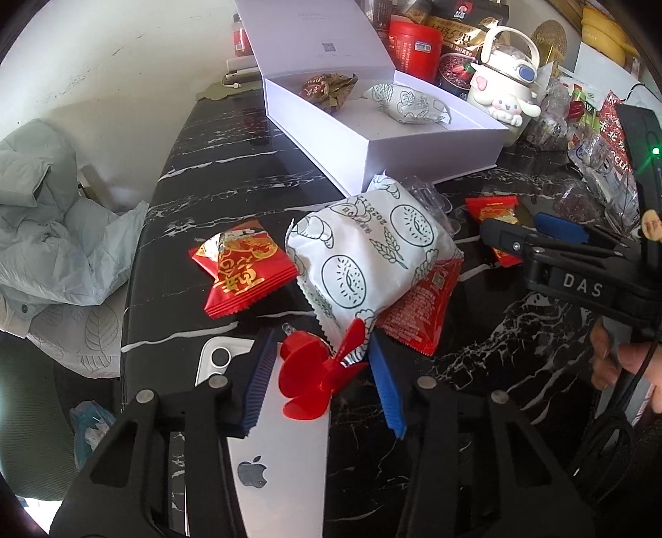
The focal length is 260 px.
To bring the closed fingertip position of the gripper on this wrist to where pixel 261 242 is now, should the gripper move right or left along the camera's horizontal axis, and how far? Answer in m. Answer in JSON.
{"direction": "left", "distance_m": 0.034}

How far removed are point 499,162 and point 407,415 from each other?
34.8 cm

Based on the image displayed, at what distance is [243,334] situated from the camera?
137 millimetres

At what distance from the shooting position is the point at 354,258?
0.124 metres

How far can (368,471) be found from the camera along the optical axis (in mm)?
95

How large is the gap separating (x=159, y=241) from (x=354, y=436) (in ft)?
0.643

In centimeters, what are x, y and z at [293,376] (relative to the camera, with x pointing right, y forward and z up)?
(-1.1, 8.8, -4.1)

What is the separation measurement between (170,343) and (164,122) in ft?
2.058

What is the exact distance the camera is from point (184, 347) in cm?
13.0

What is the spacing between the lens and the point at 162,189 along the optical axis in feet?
0.707

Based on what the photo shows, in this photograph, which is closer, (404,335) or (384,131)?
(404,335)

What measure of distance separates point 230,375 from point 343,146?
16.6cm

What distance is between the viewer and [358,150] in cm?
16.1

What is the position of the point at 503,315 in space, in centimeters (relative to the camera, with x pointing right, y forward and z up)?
(12.7, 14.4, -3.6)

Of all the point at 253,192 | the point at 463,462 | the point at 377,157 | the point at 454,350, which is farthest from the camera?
the point at 253,192

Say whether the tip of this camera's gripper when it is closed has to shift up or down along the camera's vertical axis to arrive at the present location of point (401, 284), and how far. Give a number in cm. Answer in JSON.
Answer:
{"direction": "up", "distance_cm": 2.5}

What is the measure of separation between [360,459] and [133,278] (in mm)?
196

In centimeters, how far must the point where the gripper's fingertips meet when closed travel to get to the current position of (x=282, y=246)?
7.0

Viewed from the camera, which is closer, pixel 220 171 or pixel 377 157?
pixel 377 157

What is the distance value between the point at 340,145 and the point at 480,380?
0.621ft

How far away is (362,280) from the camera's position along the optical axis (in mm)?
121

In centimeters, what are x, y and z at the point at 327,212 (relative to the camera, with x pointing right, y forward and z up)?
(0.3, 13.5, 2.8)

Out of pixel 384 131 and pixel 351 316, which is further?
pixel 384 131

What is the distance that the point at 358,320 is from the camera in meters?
0.105

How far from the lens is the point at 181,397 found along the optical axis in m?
0.069

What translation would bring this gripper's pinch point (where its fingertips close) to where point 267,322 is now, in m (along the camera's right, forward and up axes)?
(-0.032, 0.012, 0.002)

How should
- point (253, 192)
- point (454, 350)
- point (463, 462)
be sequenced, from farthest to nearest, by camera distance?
point (253, 192)
point (454, 350)
point (463, 462)
